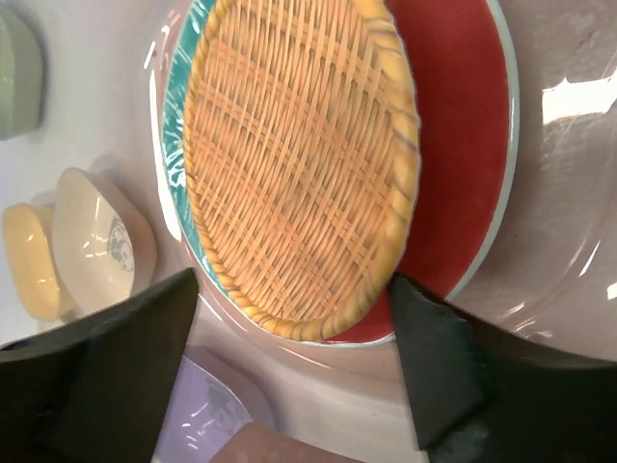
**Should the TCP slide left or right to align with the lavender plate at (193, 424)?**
Left.

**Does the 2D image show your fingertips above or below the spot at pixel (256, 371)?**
Above.

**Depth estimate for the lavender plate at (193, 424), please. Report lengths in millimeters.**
361 mm.

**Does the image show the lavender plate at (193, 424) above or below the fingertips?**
Below.

